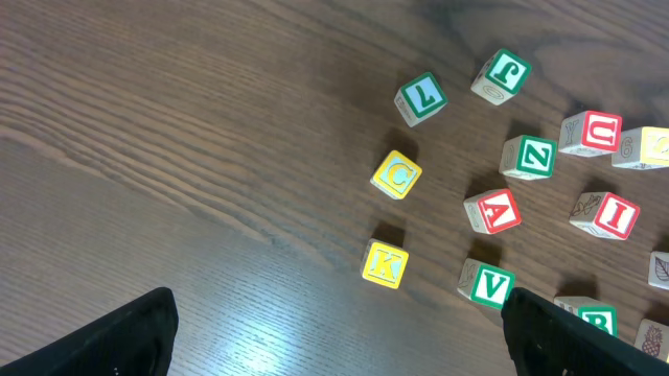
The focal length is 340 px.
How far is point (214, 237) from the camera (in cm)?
29.7
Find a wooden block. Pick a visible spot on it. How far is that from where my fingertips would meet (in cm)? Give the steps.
Where the fingertips would meet: at (333, 308), depth ≈ 9.5 cm
Wooden block: at (421, 99), depth ≈ 27.4 cm
Ahead = object depth - fingertip depth = 27.4 - 9.5 = 17.9 cm
Right of the fingertips ≈ 7.0 cm
Down from the fingertips ≈ -10.6 cm
Straight-line distance = √(ahead² + right² + down²) = √(17.9² + 7.0² + (-10.6)²) = 21.9 cm
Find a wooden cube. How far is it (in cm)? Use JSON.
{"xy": [604, 214], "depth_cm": 26.8}
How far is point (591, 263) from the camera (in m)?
0.295
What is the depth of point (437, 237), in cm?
29.7
